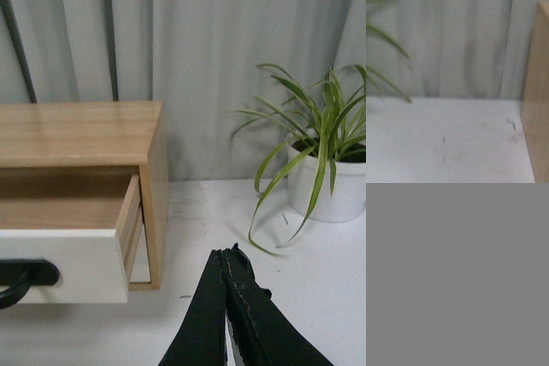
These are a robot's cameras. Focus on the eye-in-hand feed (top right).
Range to point 423,119? Tell me briefly.
Answer: Looks like 62.7cm.
When you look at this picture and think about how far things are from the camera, which would you say is nearer, point 533,155 or point 366,94? Tell me briefly.
Answer: Point 533,155, by the look of it.
Can you tell how far point 518,174 is from the camera? Tell me briefly.
Answer: Depth: 51.0cm.
What is the depth value of point 454,151? Tell me briefly.
Answer: It's about 55.1cm away.
Can you tell how far point 518,32 is from the camera? Tell me briefly.
Answer: It's about 62.0cm away.
Say the depth of point 475,109. Tell me briefly.
Answer: Around 66.8cm.
distance from point 366,94 to point 533,155? Tell me briefly.
Answer: About 35.3cm apart.
